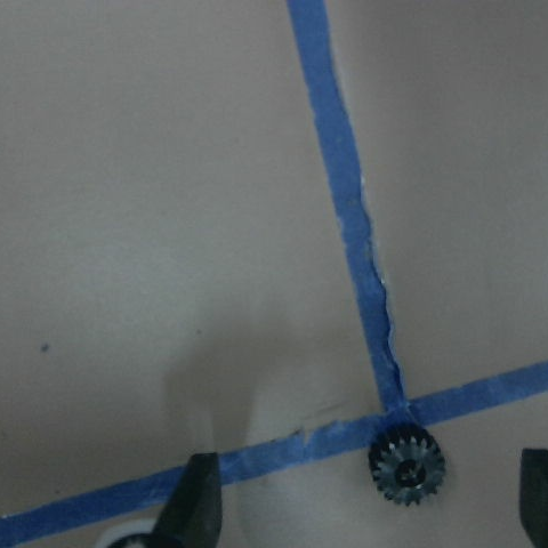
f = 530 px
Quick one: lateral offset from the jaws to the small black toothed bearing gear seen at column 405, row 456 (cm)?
right: 1.2
